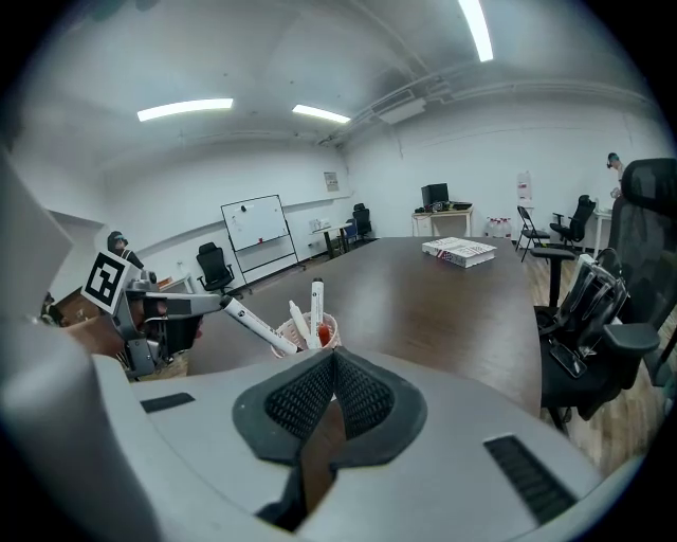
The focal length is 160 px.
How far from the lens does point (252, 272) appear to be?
3.202 metres

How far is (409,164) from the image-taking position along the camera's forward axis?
3160 mm

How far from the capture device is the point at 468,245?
51.7 cm

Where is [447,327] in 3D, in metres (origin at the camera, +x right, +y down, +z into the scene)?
(0.207, 0.110, 0.253)

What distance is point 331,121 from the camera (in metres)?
3.034

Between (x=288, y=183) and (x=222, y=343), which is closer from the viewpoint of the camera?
(x=222, y=343)

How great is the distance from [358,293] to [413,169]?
3975mm

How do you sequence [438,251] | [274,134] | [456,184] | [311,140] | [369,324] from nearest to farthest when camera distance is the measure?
[369,324], [438,251], [456,184], [274,134], [311,140]

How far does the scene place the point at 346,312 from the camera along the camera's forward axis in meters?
0.384

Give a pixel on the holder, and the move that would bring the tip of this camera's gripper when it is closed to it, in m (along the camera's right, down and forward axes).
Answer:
(305, 336), offset (-0.037, 0.041, 0.105)

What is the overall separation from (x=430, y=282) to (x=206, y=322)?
75.6 centimetres

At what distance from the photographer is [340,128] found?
3.253 metres

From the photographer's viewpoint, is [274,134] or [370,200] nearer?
[274,134]

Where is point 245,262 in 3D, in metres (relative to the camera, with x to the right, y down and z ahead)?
(-1.907, -0.141, 3.095)

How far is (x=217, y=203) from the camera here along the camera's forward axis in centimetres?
262.0

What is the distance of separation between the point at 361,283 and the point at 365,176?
459.3cm

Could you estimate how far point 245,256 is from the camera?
3086 millimetres

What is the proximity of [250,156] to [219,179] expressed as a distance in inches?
34.87
